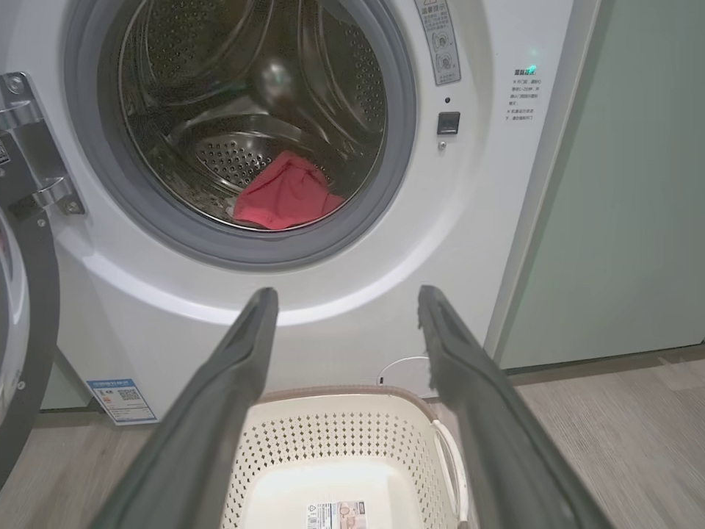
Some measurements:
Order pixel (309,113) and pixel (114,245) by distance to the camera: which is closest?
Pixel (114,245)
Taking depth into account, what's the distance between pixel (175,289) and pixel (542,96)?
18.3 inches
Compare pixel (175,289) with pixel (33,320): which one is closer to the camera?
Pixel (33,320)
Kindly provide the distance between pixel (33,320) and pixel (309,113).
20.8 inches
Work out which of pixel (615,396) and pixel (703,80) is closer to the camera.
Pixel (703,80)
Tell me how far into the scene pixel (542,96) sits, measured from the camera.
13.2 inches
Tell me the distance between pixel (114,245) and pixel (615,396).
33.0 inches
